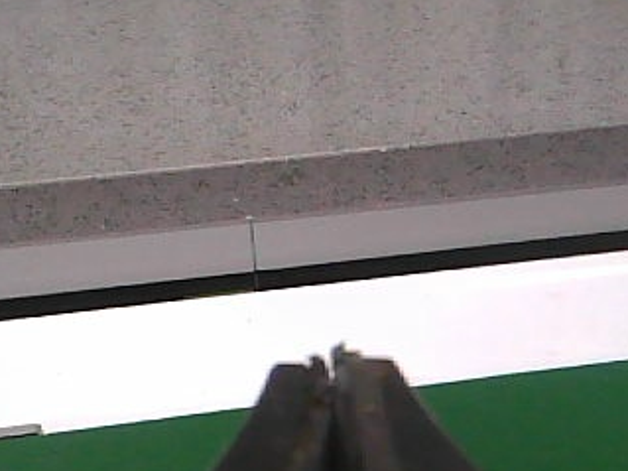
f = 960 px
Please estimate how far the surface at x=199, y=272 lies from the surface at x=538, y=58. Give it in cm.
approx. 26.2 cm
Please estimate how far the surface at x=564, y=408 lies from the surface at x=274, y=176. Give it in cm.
approx. 21.7 cm
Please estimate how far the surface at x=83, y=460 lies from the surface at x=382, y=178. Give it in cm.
approx. 24.0 cm
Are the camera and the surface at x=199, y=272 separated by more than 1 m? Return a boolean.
false
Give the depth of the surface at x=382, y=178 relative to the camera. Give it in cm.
approx. 56.0 cm
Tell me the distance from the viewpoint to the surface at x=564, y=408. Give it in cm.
approx. 41.5 cm
